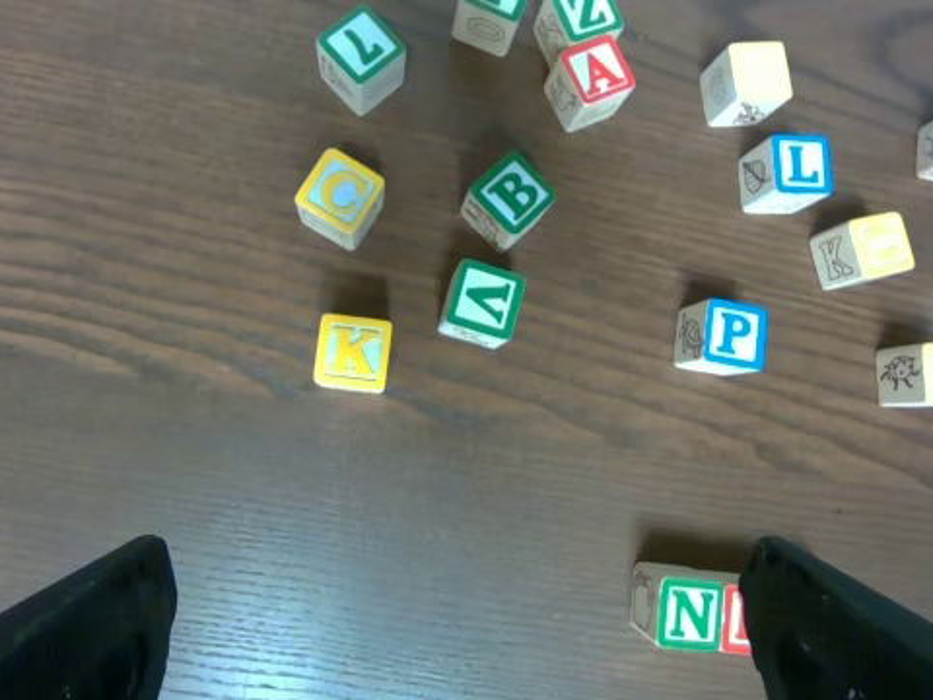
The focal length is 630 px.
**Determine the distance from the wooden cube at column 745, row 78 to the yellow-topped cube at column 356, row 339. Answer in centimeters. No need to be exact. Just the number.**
23

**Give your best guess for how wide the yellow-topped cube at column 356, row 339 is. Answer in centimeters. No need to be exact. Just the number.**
3

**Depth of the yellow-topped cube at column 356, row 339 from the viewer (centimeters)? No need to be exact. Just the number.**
27

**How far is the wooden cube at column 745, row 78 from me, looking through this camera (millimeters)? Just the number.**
308

